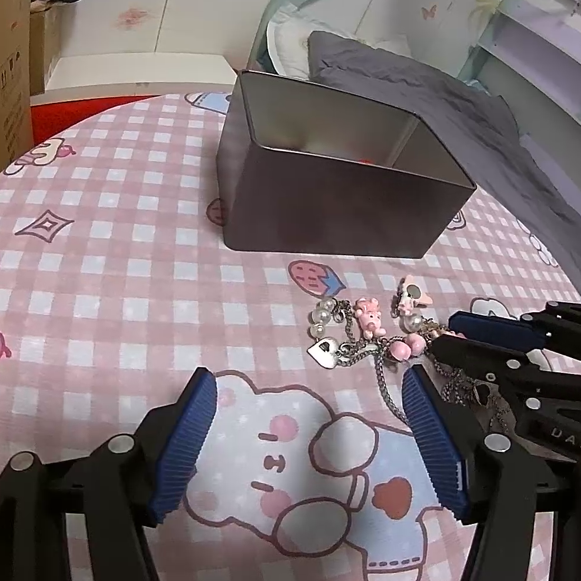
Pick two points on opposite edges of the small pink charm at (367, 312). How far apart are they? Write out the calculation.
Actual size ≈ 2.4 cm
Edges: (363, 297), (374, 337)
Size in pixels = √((374 - 363)² + (337 - 297)²) = 41 px
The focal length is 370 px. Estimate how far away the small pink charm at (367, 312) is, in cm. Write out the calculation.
Distance from the camera = focal length · actual size / size in pixels = 370 · 2.4 / 41 = 21.7 cm
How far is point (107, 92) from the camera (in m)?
0.83
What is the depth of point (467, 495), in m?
0.06
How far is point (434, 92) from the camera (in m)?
1.19
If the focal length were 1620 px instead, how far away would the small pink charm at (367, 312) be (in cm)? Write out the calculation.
Distance from the camera = focal length · actual size / size in pixels = 1620 · 2.4 / 41 = 94.8 cm
